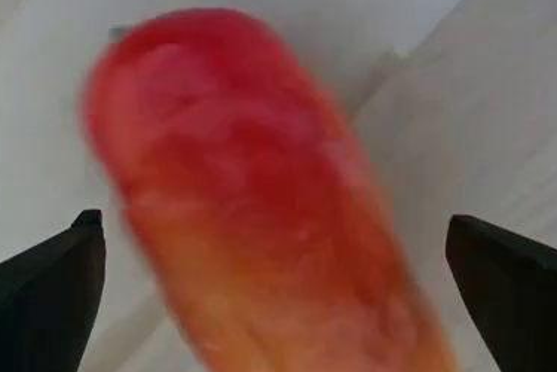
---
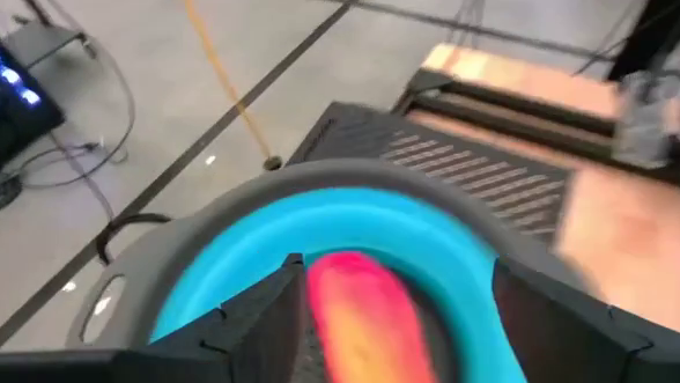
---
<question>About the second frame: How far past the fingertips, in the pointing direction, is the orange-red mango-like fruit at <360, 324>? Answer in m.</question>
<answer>0.061</answer>
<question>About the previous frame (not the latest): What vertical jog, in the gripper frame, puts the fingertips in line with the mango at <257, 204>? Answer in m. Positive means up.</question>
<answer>0.010</answer>
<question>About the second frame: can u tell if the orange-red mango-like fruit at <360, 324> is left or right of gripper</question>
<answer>left</answer>
